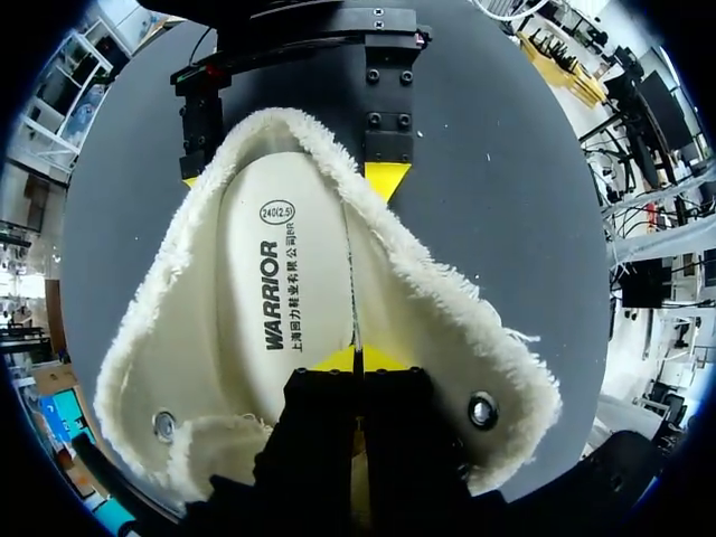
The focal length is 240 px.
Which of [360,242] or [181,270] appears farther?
[360,242]

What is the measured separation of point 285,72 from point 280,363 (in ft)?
0.66

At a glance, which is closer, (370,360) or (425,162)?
(370,360)

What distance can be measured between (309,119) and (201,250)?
7.0cm

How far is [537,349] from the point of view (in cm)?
12.3

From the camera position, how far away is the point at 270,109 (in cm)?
8.5

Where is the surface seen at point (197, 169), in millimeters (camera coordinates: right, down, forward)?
(-85, -48, 95)

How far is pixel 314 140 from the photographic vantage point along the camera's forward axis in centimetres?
8.3

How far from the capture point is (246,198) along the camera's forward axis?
3.89 inches

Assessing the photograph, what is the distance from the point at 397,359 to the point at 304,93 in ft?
0.57

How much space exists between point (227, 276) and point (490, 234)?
0.15 metres

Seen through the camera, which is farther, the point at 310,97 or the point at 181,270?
the point at 310,97

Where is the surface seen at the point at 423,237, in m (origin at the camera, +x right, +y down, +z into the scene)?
(0.035, -0.014, 0.127)

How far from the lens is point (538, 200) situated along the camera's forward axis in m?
0.13

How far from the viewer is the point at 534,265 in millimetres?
127

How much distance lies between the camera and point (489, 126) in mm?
134

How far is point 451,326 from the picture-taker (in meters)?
0.06

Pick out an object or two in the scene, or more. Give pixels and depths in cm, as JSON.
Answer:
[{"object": "insole", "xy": [281, 281], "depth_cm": 10.1}, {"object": "round eyelet", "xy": [483, 411], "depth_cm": 4.5}]
